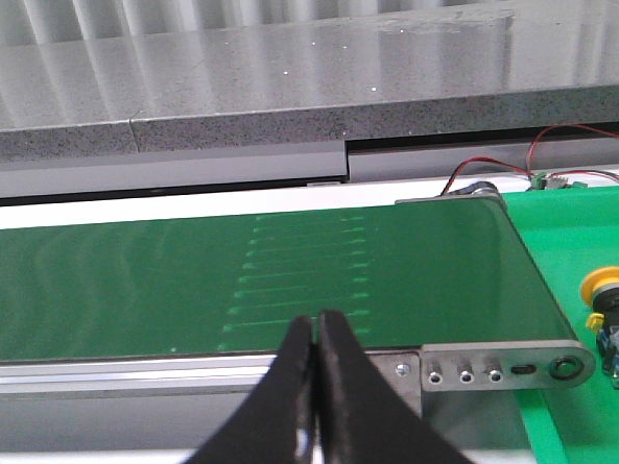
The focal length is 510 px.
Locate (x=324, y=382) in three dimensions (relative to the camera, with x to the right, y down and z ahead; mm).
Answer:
(3, 26, 90)

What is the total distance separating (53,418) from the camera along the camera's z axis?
0.977 feet

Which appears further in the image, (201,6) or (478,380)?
(201,6)

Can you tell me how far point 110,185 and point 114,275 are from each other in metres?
0.303

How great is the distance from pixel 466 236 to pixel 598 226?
181 millimetres

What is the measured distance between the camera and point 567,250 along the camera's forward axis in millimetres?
422

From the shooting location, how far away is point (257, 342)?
27.4cm

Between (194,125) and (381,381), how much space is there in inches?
19.76

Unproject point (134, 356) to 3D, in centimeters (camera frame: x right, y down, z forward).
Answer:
(-9.2, 6.5, 27.6)

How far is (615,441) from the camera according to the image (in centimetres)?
27.4

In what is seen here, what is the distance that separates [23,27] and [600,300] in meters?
1.173

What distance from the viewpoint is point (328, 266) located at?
326 mm

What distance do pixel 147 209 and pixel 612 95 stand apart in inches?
19.28

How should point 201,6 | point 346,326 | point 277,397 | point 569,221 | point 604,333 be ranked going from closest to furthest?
point 277,397, point 346,326, point 604,333, point 569,221, point 201,6

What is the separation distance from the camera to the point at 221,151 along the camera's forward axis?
58.3 cm

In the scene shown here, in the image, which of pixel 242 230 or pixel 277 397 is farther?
pixel 242 230

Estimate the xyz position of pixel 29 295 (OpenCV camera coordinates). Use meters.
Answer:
(-0.178, 0.040, 0.333)

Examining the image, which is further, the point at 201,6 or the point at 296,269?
the point at 201,6

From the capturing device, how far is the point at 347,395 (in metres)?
0.080

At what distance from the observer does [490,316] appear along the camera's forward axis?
0.885ft

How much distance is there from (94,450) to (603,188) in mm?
437

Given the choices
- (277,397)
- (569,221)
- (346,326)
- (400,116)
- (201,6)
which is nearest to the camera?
(277,397)

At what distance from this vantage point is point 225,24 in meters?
1.018
